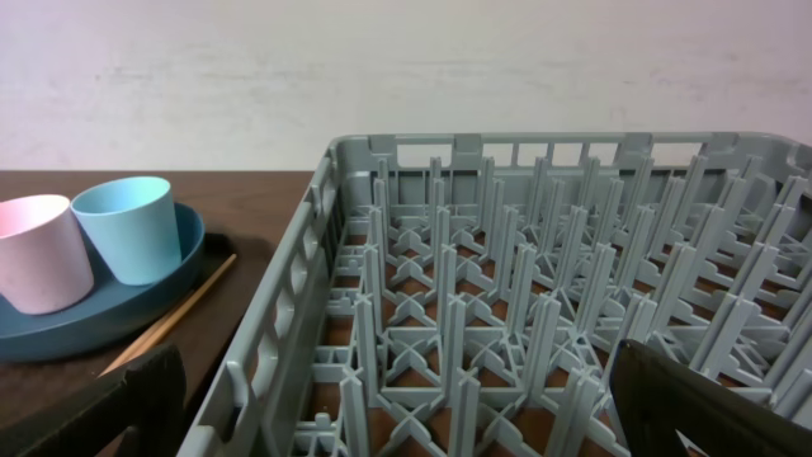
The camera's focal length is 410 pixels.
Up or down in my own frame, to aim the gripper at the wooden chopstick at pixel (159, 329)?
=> down
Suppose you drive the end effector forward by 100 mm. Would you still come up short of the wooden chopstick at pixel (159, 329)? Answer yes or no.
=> Yes
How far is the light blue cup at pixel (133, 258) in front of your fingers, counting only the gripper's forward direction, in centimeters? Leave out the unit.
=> 24.0
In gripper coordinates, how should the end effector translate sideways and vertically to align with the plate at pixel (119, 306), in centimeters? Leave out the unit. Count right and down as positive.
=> (-20.3, 10.2)
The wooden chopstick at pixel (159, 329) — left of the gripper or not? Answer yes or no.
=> Yes
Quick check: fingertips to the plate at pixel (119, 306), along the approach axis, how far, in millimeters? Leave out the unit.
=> 168
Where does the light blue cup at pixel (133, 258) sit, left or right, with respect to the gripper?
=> left
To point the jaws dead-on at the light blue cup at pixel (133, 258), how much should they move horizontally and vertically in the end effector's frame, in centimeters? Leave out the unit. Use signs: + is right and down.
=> (-23.6, 10.2)
